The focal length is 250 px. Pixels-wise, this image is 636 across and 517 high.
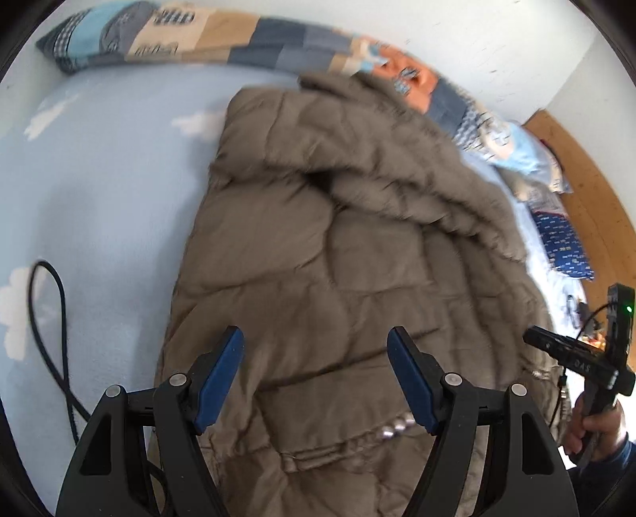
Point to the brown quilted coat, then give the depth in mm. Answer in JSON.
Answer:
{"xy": [338, 259], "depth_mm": 173}

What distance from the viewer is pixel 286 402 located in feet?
0.377

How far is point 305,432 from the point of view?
0.108m

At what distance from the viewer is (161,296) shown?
0.488 feet

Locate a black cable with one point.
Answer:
(52, 338)

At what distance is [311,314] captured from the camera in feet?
0.476

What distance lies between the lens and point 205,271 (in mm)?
138

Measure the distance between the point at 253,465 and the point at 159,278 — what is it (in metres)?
0.140

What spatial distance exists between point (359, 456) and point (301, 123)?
258 millimetres

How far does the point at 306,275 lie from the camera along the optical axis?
0.521 feet

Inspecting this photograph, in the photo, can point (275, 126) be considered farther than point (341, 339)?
Yes

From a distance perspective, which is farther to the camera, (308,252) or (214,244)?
(308,252)

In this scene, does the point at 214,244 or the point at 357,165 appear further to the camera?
the point at 357,165

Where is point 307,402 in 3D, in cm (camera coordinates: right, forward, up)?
(-0.5, 11.7, -7.4)

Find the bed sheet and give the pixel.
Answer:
[99, 191]

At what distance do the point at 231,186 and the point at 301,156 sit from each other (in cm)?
6.0

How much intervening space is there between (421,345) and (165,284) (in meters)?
0.190

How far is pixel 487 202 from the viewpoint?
0.264 m

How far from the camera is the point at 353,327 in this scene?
149 millimetres

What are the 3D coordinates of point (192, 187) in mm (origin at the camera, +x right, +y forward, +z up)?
(-117, 202, 74)
